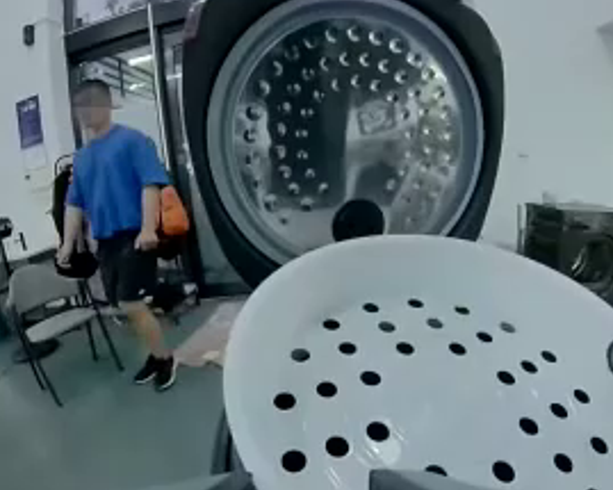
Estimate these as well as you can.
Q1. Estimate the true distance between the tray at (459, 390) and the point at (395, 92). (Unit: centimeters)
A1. 23.0cm.

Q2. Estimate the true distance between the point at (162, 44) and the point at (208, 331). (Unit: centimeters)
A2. 244.4cm.

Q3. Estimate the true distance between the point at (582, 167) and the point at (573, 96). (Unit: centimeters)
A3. 58.8cm.

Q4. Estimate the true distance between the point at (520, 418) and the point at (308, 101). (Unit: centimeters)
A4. 24.6cm.

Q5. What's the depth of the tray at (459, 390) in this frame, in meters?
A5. 0.142m.

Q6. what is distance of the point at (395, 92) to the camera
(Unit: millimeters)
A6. 270mm.

